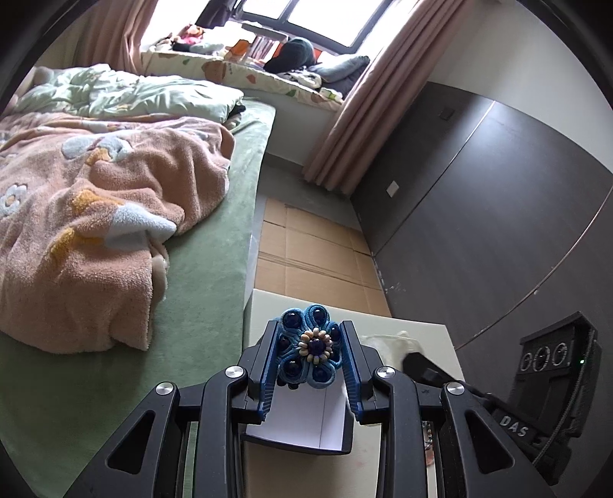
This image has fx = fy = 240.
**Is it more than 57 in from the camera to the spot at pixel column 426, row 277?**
No

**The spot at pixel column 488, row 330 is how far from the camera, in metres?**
0.625 m

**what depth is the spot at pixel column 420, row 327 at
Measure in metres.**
0.429 m

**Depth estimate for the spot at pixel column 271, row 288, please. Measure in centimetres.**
91.3 cm

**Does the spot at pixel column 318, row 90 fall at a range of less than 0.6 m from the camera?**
No

